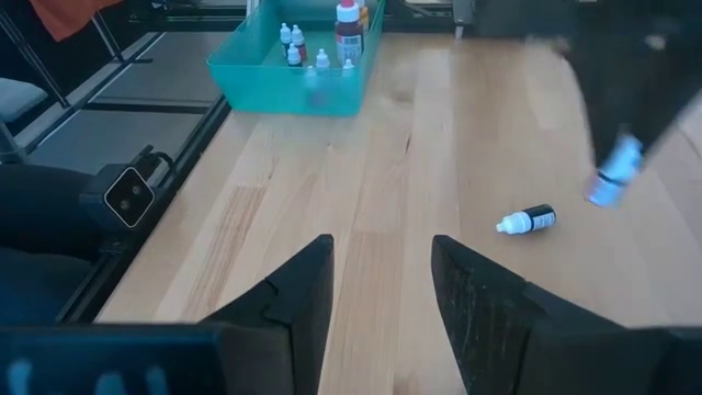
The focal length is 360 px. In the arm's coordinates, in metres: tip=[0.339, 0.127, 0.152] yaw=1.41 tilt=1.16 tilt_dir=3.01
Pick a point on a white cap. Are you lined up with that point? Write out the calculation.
White cap: at (323, 59)
Spot straight below the gripper: below the picture
Gap right in the picture ≈ -0.053 m
Gap up in the picture ≈ 0.382 m
Picture right, in the arm's axes = (cos(yaw), sin(yaw)) = (cos(1.41), sin(1.41)) = (0.160, 0.987)
Picture up, in the arm's axes = (-sin(yaw), cos(yaw)) = (-0.987, 0.160)
Move = gap right × picture right + gap up × picture up = -0.053 × (0.160, 0.987) + 0.382 × (-0.987, 0.160) = (-0.386, 0.009) m
Target = tip + move = (0.339, 0.127) + (-0.386, 0.009) = (-0.047, 0.136) m
Length of the move = √((-0.386)² + 0.009²) = 0.386 m
Lined up (within 0.02 m)? 0.386 ≥ 0.02, so no
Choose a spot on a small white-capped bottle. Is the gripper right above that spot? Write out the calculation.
Small white-capped bottle: at (534, 218)
Spot straight below the gripper: below the picture
Gap right in the picture ≈ 0.132 m
Gap up in the picture ≈ 0.134 m
Picture right, in the arm's axes = (cos(yaw), sin(yaw)) = (cos(1.41), sin(1.41)) = (0.160, 0.987)
Picture up, in the arm's axes = (-sin(yaw), cos(yaw)) = (-0.987, 0.160)
Move = gap right × picture right + gap up × picture up = 0.132 × (0.160, 0.987) + 0.134 × (-0.987, 0.160) = (-0.111, 0.152) m
Target = tip + move = (0.339, 0.127) + (-0.111, 0.152) = (0.228, 0.279) m
Length of the move = √((-0.111)² + 0.152²) = 0.188 m
Lined up (within 0.02 m)? 0.188 ≥ 0.02, so no
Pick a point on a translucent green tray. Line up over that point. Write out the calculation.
Translucent green tray: at (267, 87)
Spot straight below the gripper: below the picture
Gap right in the picture ≈ -0.116 m
Gap up in the picture ≈ 0.325 m
Picture right, in the arm's axes = (cos(yaw), sin(yaw)) = (cos(1.41), sin(1.41)) = (0.160, 0.987)
Picture up, in the arm's axes = (-sin(yaw), cos(yaw)) = (-0.987, 0.160)
Move = gap right × picture right + gap up × picture up = -0.116 × (0.160, 0.987) + 0.325 × (-0.987, 0.160) = (-0.339, -0.062) m
Target = tip + move = (0.339, 0.127) + (-0.339, -0.062) = (0.000, 0.065) m
Length of the move = √((-0.339)² + (-0.062)²) = 0.345 m
Lined up to begin with (within 0.02 m)? 0.345 ≥ 0.02, so no
